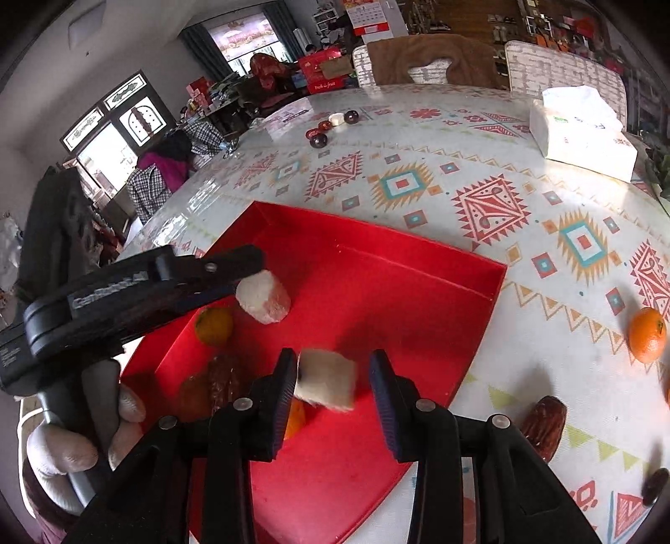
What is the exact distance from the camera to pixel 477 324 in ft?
0.45

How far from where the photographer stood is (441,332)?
14.3 cm

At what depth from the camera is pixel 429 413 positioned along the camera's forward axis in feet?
0.23

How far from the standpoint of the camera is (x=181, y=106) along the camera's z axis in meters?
3.35

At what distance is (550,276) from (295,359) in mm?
176

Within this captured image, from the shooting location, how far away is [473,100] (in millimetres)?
322

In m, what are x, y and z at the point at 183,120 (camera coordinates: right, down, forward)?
(-2.669, -3.043, 3.335)

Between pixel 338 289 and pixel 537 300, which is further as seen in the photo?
pixel 338 289

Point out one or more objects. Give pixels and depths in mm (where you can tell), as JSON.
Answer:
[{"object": "pale cube", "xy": [327, 379], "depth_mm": 109}, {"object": "red tray", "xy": [419, 268], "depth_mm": 169}, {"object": "dark fruit", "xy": [655, 486]}]

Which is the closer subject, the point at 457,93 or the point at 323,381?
the point at 323,381

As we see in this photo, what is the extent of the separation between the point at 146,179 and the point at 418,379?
109.9 cm

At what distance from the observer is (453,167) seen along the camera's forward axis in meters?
0.23

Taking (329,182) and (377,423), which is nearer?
(377,423)

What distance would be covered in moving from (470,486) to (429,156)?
305 millimetres

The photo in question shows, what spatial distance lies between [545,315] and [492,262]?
5.9 centimetres

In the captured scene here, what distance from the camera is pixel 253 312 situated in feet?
0.58

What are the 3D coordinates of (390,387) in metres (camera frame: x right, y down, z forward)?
(0.021, 0.036, 0.086)

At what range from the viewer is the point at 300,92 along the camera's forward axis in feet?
8.75
